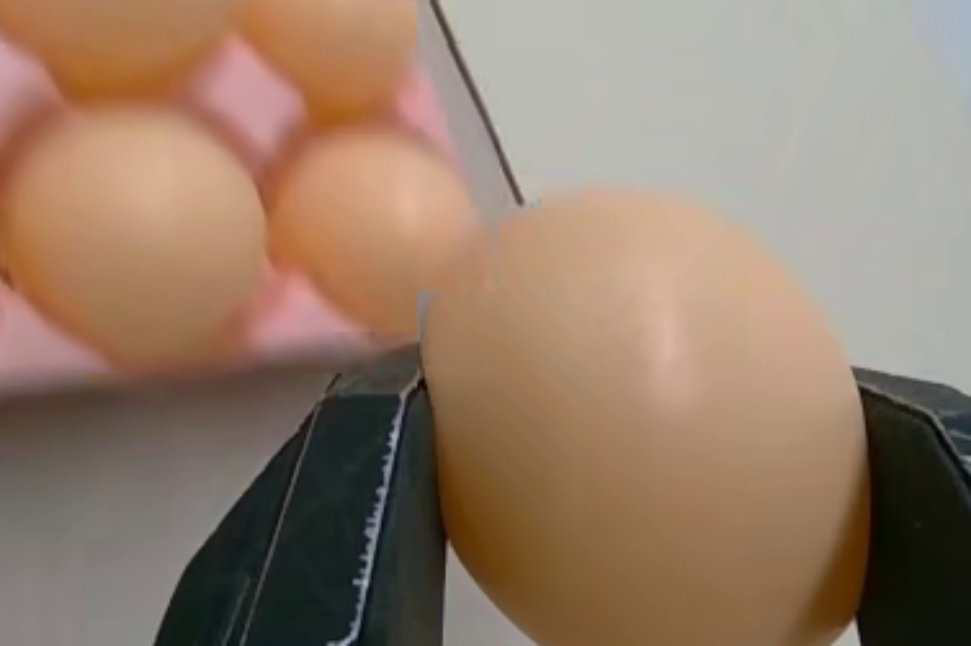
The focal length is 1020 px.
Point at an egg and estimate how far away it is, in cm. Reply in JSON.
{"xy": [647, 438], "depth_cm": 7.9}
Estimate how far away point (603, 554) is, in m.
0.080
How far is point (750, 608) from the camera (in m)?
0.081
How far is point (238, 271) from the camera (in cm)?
16.5
